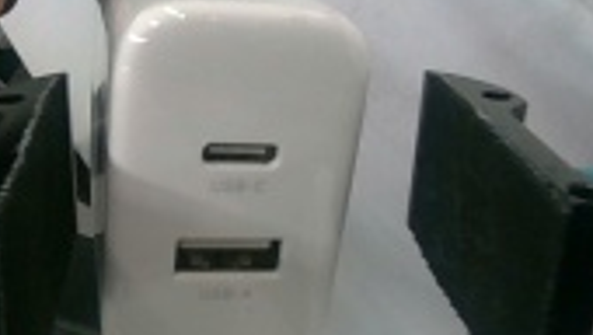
Camera distance of pixel (462, 263)? In cm, please.
about 10.1 centimeters

the depth at pixel (141, 148)? In cm, please.
about 8.0 centimeters

Checking: how far is pixel (141, 148) from pixel (511, 298)? In cm, please.
about 4.4 centimeters

Range to pixel (511, 298)? In cm, please.
about 8.7 centimeters

What is the depth value of pixel (221, 127)? In cm, please.
about 8.0 centimeters

Estimate the camera's range to pixel (500, 273). In cm, please.
about 9.0 centimeters

Say the depth of pixel (64, 64). In cm, please.
about 38.4 centimeters

Find the distance between pixel (514, 204) and the camera. In cm, please.
about 8.7 centimeters

